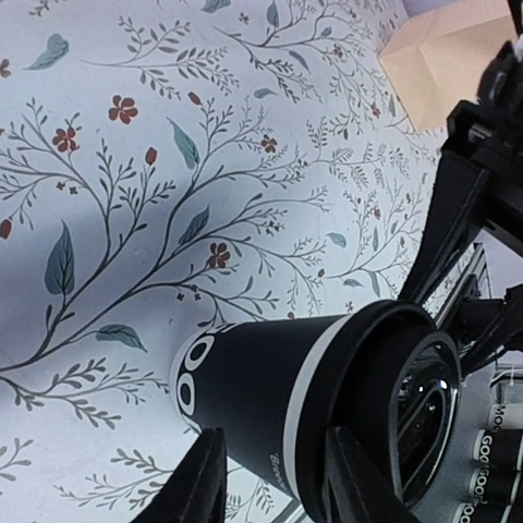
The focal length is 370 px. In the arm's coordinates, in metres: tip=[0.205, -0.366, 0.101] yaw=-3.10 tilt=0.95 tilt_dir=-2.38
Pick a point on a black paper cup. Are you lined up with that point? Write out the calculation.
Black paper cup: at (264, 380)
Spot straight below the gripper: (128, 382)
Offset right in the image ≈ 0.016 m
Offset up in the image ≈ 0.012 m
Image right, in the arm's axes = (cos(yaw), sin(yaw)) = (cos(-3.10), sin(-3.10)) = (-0.999, -0.042)
Image up, in the arm's axes = (-sin(yaw), cos(yaw)) = (0.042, -0.999)
Move = offset right · image right + offset up · image up = 0.016 · (-0.999, -0.042) + 0.012 · (0.042, -0.999) = (-0.015, -0.013) m
Goal = tip + move = (0.205, -0.366) + (-0.015, -0.013) = (0.190, -0.379) m
Distance to move = √((-0.015)² + (-0.013)²) = 0.01985 m
Lined up (within 0.02 m)? 0.01985 < 0.02, so yes
